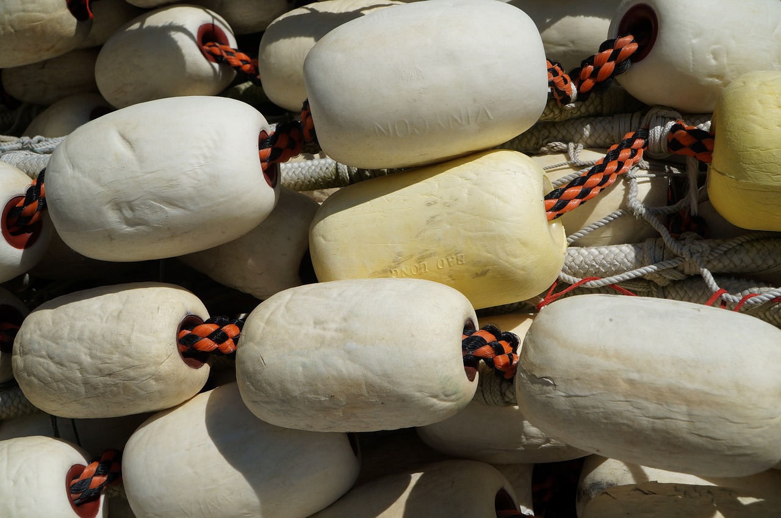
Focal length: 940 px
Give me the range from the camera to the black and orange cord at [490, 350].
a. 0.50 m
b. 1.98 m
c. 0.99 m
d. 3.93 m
a
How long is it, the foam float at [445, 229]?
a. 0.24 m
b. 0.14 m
b
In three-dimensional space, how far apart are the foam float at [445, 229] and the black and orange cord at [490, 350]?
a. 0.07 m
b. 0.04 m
a
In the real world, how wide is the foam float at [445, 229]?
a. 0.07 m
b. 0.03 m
a
